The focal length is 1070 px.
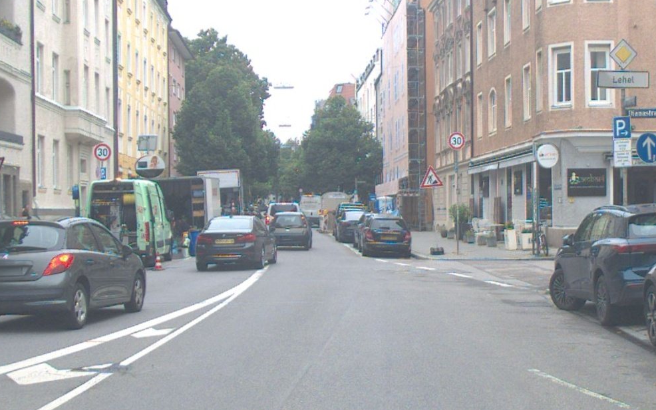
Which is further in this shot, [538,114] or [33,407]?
[538,114]

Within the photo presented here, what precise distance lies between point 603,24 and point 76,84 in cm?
2409

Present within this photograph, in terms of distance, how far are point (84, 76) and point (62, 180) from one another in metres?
4.87

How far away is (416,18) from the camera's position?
73.5m

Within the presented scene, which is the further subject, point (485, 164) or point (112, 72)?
point (112, 72)

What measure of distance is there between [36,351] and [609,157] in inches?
1088

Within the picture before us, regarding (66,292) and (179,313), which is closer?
(66,292)

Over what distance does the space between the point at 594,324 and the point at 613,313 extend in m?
0.40

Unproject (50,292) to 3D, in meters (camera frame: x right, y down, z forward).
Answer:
(-3.56, 1.08, 14.02)

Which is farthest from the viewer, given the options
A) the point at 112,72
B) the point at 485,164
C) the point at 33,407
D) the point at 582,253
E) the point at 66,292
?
the point at 112,72

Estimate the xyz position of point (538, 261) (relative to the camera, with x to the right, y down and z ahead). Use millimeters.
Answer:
(6397, 1638, 32344)

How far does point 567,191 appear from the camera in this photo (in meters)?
36.9

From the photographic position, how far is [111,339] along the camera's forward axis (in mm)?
13619

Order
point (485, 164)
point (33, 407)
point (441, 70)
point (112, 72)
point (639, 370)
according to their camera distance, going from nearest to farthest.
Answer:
1. point (33, 407)
2. point (639, 370)
3. point (485, 164)
4. point (112, 72)
5. point (441, 70)

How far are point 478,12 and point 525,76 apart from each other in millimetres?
11592

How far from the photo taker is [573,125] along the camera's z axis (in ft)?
120

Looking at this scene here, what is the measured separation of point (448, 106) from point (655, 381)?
53.8 meters

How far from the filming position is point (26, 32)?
4180cm

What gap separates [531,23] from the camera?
135ft

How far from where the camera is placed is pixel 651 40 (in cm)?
3693

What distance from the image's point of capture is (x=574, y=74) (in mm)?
36574

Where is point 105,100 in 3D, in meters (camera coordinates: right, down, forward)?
(-11.20, -5.01, 55.04)

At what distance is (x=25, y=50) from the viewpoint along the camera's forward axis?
41.7 meters
